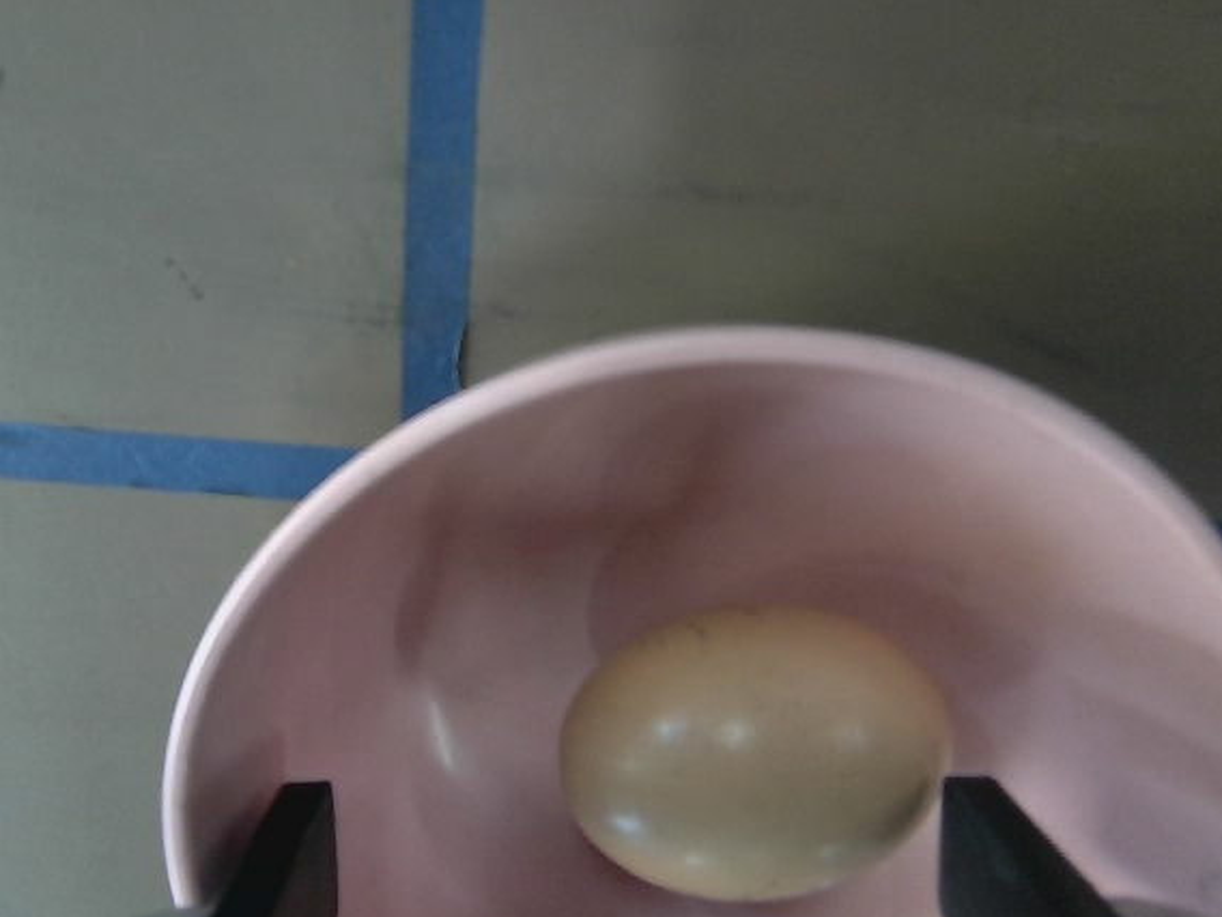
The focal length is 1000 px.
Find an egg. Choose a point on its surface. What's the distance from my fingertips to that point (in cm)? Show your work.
Where the fingertips would meet: at (631, 804), depth ≈ 16.0 cm
Egg: at (751, 754), depth ≈ 13.1 cm
Forward = object depth - fingertip depth = 13.1 - 16.0 = -2.9 cm
Right of the fingertips ≈ 1.4 cm
Down from the fingertips ≈ -1.7 cm
Total distance = √(forward² + right² + down²) = √((-2.9)² + 1.4² + (-1.7)²) = 3.6 cm
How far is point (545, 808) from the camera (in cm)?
17.2
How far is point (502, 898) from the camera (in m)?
0.17
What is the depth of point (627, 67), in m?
0.14
